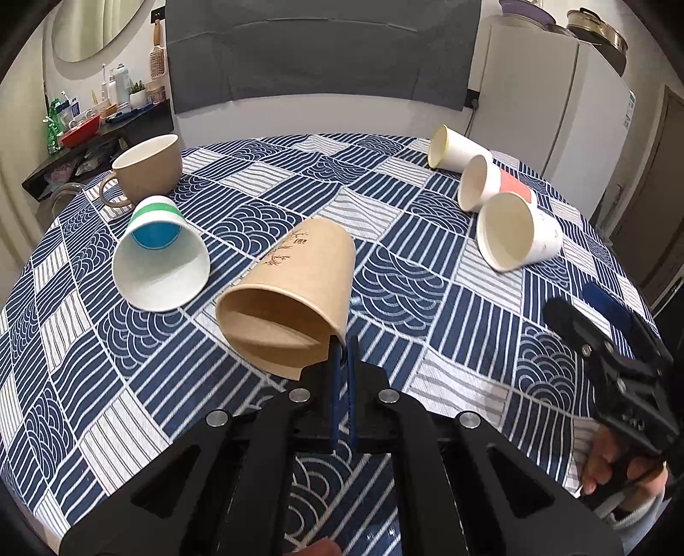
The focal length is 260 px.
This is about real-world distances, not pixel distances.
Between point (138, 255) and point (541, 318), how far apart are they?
37.5cm

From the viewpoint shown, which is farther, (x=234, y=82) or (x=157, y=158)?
(x=234, y=82)

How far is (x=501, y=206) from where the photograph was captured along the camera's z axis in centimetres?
21.7

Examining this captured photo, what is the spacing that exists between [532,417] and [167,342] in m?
0.27

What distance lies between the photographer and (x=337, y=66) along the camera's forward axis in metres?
0.71

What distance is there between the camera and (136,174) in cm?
22.4

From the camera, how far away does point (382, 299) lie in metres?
0.20

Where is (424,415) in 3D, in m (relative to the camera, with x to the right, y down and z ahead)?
(0.025, 0.040, 0.068)

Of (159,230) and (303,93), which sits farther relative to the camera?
(303,93)

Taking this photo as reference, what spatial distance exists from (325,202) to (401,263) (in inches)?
4.46

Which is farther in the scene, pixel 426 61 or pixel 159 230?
pixel 426 61

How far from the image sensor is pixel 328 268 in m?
0.13

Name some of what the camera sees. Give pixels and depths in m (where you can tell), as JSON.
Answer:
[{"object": "desk", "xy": [427, 325], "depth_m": 0.184}, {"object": "green striped cup", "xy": [157, 256], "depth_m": 0.207}, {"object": "brown paper cup", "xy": [295, 294]}]

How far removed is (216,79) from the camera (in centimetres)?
65.2

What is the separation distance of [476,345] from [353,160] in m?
0.31

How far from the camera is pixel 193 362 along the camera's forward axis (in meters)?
0.15

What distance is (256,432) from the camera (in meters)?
0.06

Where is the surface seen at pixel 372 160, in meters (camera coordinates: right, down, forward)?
(0.047, -0.181, 0.371)
